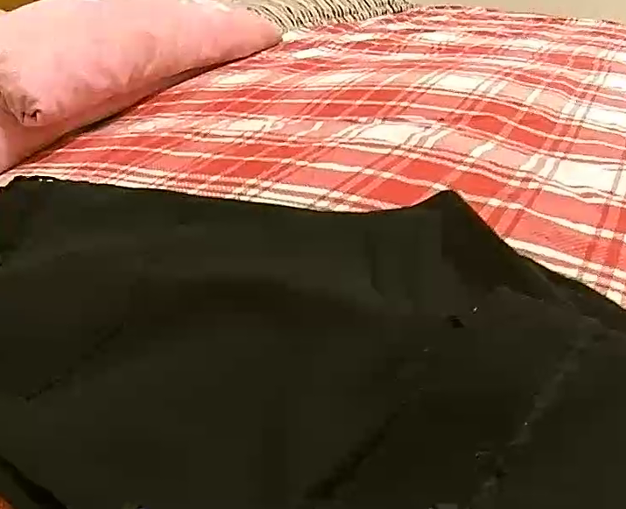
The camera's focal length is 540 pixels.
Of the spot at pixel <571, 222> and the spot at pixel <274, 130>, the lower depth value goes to the spot at pixel <571, 222>.
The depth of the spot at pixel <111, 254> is 26.9 centimetres.
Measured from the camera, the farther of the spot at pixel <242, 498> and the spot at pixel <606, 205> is the spot at pixel <606, 205>.
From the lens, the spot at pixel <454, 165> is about 37.5 centimetres away.
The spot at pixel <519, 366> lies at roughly 16.0 centimetres from the camera.
